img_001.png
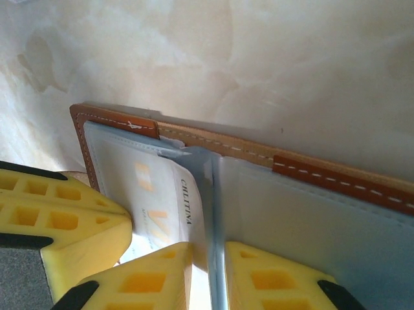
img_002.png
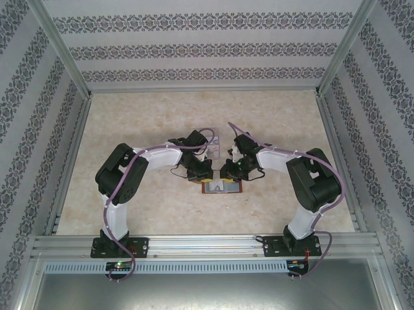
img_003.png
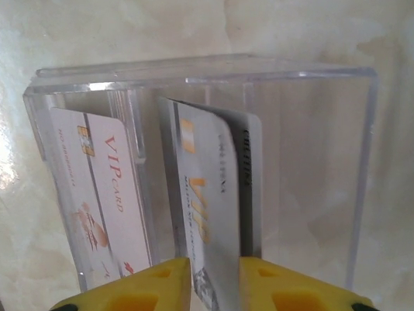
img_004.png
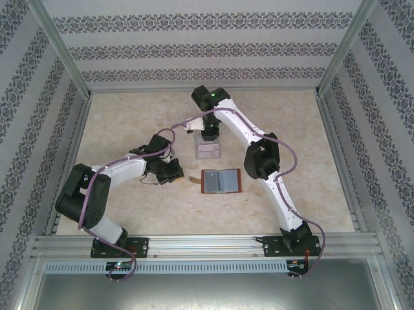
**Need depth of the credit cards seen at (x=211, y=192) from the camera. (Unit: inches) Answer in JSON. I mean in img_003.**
{"result_in": 3.9}

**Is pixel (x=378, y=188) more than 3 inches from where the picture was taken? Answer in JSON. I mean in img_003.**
{"result": true}

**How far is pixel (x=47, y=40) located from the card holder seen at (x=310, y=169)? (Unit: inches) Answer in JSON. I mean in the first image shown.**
{"result_in": 4.9}

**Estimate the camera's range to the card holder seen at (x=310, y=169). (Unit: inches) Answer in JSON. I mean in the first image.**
{"result_in": 2.5}

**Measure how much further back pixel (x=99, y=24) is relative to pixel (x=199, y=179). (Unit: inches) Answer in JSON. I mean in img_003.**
{"result_in": 0.9}

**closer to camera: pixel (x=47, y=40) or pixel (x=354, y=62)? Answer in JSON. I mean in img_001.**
{"result": "pixel (x=354, y=62)"}

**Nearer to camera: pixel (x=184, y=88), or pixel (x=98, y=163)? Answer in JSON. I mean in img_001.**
{"result": "pixel (x=184, y=88)"}

